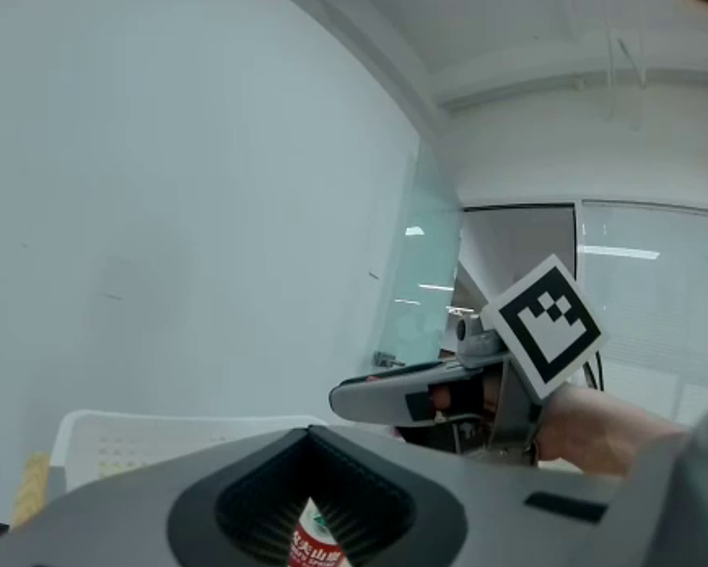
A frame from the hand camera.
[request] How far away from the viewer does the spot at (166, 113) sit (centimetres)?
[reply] 52.8 cm
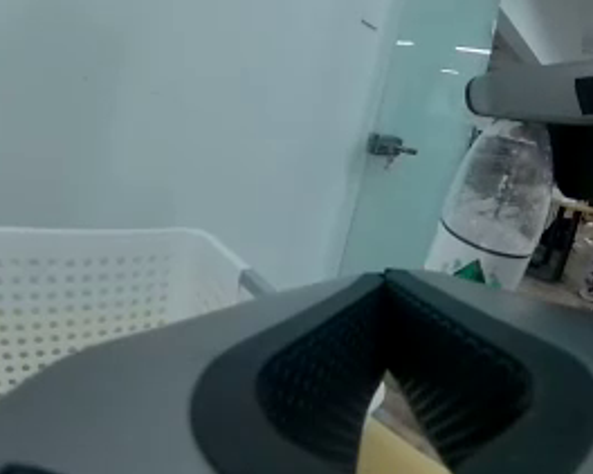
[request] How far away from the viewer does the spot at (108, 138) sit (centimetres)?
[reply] 72.4 cm
